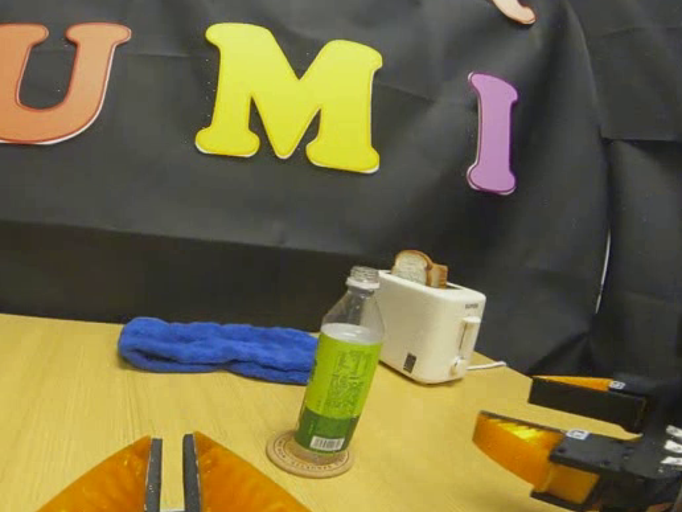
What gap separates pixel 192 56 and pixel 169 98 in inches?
4.18

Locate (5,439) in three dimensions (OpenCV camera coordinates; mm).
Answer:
(-268, 186, 243)

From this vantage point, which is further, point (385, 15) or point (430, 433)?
point (385, 15)

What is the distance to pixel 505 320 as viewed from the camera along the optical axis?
2.981 ft

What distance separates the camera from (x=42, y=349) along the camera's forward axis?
1.462ft

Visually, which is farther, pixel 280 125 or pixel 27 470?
pixel 280 125

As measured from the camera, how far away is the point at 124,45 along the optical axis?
1.971ft

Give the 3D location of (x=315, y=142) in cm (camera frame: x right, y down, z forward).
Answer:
(-3.5, -22.2, 71.8)

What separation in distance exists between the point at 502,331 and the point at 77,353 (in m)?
0.852

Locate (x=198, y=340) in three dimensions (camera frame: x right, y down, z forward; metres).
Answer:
(-0.191, 0.134, 0.546)

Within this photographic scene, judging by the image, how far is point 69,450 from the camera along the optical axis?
268 millimetres

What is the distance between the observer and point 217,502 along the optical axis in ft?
0.300

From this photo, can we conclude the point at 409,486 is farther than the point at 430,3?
No

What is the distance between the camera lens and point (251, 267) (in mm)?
685

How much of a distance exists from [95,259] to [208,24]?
0.532 m

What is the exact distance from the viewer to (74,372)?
41.5 cm

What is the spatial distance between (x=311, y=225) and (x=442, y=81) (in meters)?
0.457

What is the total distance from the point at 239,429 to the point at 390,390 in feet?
0.795

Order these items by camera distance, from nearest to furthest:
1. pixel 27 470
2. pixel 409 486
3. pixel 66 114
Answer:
pixel 27 470 < pixel 409 486 < pixel 66 114

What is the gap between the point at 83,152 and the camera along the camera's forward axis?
57.3 centimetres

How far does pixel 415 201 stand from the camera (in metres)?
0.786

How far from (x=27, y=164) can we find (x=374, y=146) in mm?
610

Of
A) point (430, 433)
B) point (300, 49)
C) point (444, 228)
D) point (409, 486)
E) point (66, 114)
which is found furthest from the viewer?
point (444, 228)
